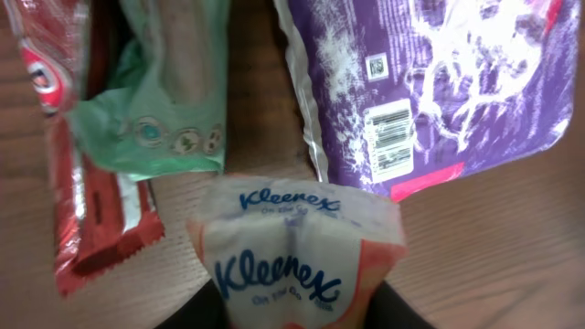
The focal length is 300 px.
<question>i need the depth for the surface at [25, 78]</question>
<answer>~0.132 m.</answer>
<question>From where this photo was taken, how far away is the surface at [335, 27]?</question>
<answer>~0.106 m.</answer>
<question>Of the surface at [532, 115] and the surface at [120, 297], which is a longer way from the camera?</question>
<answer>The surface at [120, 297].</answer>
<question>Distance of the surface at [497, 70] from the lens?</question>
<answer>~0.116 m.</answer>
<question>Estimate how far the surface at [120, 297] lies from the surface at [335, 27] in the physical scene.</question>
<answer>~0.180 m.</answer>
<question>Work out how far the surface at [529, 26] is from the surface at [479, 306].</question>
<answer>~0.220 m.</answer>
